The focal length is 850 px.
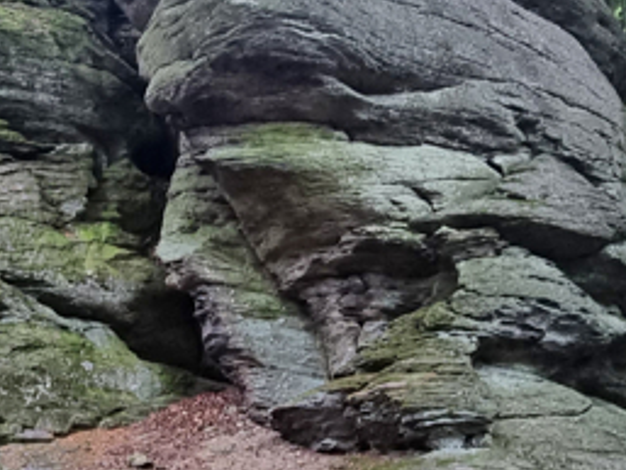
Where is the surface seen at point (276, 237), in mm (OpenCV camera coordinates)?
(-450, 9, 9515)

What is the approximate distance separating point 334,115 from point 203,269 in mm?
2341

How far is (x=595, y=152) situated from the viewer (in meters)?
11.1

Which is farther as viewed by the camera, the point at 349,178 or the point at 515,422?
the point at 349,178

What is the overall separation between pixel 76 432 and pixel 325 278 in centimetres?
309

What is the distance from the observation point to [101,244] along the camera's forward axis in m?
10.5

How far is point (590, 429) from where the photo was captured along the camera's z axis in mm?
8041

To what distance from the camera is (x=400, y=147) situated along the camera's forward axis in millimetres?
9958

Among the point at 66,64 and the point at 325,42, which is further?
the point at 66,64

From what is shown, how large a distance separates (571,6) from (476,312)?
20.6 ft

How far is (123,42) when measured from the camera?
13.0 m

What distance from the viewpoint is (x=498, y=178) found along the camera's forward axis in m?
9.78

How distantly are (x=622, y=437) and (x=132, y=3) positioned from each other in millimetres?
7871

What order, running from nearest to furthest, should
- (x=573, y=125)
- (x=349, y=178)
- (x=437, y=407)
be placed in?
(x=437, y=407)
(x=349, y=178)
(x=573, y=125)

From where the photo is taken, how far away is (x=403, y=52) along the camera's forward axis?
33.8 feet

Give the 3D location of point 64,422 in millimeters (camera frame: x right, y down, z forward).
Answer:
(-2612, 1935, 8711)

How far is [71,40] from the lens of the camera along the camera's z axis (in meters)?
12.1

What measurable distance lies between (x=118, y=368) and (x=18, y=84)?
4435 millimetres

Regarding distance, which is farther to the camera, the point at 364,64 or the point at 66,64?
the point at 66,64

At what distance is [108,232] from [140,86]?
2.90 metres

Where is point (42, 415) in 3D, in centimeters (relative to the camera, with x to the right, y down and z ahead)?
(-282, 185, 862)

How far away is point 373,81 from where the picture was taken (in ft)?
33.2

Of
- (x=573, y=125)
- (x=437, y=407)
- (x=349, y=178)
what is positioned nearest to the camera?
(x=437, y=407)
